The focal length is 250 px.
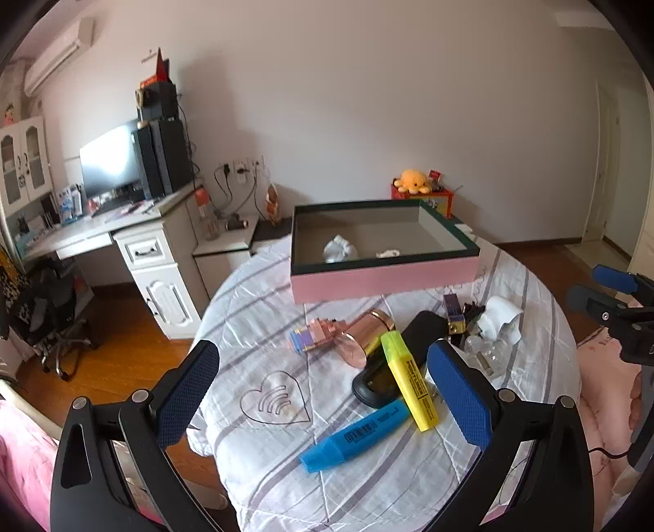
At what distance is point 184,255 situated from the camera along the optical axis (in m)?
1.031

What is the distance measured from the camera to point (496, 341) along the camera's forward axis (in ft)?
0.795

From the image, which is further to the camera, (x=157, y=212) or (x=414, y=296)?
(x=157, y=212)

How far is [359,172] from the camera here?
4.461 feet

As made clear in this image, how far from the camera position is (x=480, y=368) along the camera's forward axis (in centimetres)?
21.1

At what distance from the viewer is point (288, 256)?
1.471 ft

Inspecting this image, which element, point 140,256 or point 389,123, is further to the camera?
point 389,123

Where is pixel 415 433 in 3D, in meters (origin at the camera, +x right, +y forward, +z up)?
(0.082, 0.173, -0.142)

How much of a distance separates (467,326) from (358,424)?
0.613ft

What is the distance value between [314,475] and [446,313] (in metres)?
0.225

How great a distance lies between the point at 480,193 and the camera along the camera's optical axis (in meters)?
1.470

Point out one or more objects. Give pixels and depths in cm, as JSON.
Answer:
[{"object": "shiny rose-gold cylinder", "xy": [366, 336], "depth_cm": 23.7}, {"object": "black oblong case", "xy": [424, 335], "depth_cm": 26.1}, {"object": "yellow highlighter marker", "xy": [409, 379], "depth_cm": 19.8}, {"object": "blue highlighter marker", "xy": [356, 436], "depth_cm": 16.9}]

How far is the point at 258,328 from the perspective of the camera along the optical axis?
299 millimetres

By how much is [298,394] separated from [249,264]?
26.9cm

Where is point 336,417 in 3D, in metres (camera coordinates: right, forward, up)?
(0.014, 0.198, -0.133)

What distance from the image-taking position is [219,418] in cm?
19.9

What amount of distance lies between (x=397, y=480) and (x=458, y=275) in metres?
0.290
